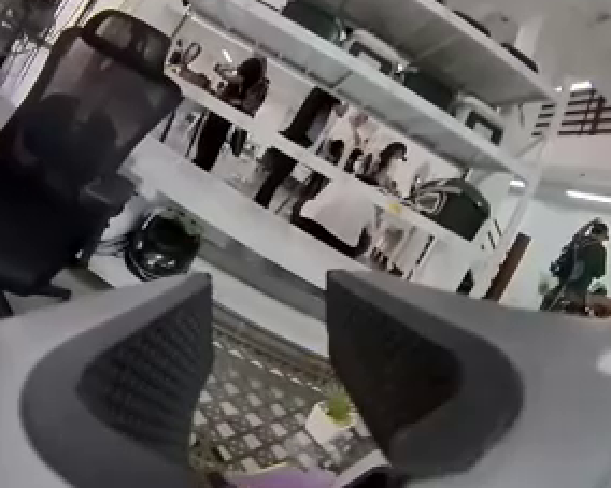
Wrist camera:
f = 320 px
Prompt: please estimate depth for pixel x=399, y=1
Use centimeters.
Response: 114.2

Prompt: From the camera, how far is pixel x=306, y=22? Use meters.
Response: 1.170

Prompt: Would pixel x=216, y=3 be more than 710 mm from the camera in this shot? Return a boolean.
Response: true

